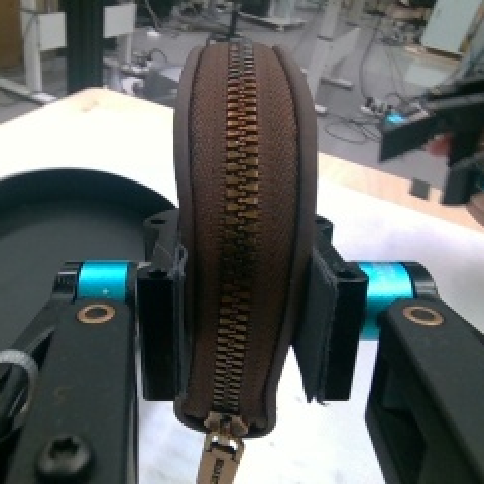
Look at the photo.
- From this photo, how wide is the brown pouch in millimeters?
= 24
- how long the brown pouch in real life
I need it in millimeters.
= 84
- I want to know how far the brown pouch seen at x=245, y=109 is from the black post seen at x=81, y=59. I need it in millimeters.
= 1311
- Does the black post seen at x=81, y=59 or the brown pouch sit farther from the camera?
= black post
